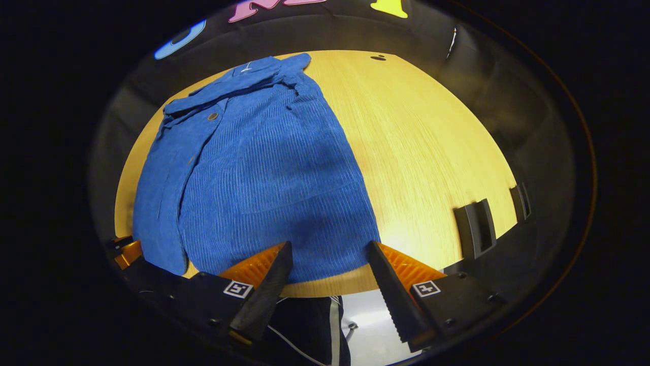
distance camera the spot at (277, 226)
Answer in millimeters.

140 mm

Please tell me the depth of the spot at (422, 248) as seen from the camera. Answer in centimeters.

13.3 cm

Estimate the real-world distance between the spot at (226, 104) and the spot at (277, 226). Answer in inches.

11.2 in

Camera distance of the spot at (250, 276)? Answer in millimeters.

84 mm

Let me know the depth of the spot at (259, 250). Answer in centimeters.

13.0 cm

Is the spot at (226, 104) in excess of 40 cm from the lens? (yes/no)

No

